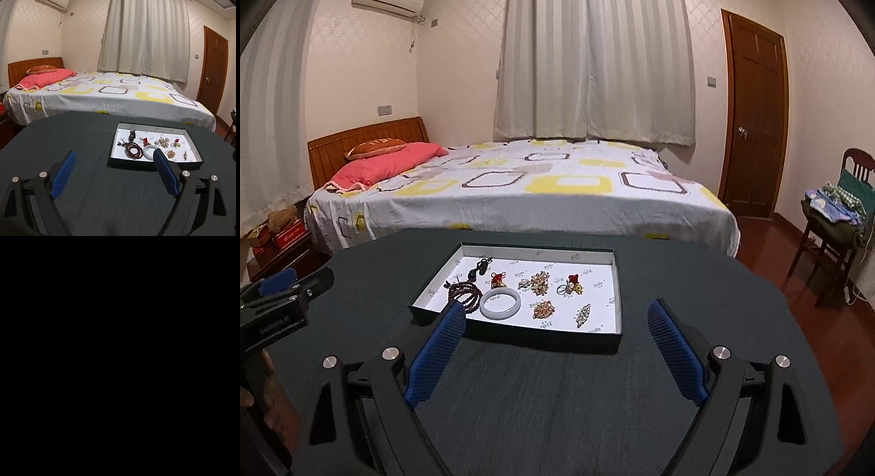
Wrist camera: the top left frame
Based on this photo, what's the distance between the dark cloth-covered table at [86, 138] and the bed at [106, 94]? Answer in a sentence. The segment joining the dark cloth-covered table at [86, 138] and the bed at [106, 94] has a length of 39 cm.
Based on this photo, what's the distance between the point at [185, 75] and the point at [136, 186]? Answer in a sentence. The segment joining the point at [185, 75] and the point at [136, 186] has a length of 216 cm.
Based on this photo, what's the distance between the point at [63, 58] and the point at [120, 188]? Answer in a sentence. The segment joining the point at [63, 58] and the point at [120, 188] has a length of 247 cm.
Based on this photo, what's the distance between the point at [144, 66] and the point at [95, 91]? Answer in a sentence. The segment joining the point at [144, 66] and the point at [95, 91] has a length of 139 cm.
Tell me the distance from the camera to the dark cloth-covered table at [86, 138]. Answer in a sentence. The distance from the camera to the dark cloth-covered table at [86, 138] is 43 cm.
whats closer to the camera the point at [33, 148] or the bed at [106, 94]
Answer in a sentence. Comparing the point at [33, 148] and the bed at [106, 94], the smaller distance from the camera belongs to the point at [33, 148].
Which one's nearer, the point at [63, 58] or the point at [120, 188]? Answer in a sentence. Between the point at [63, 58] and the point at [120, 188], the one that comes first in depth is the point at [120, 188].
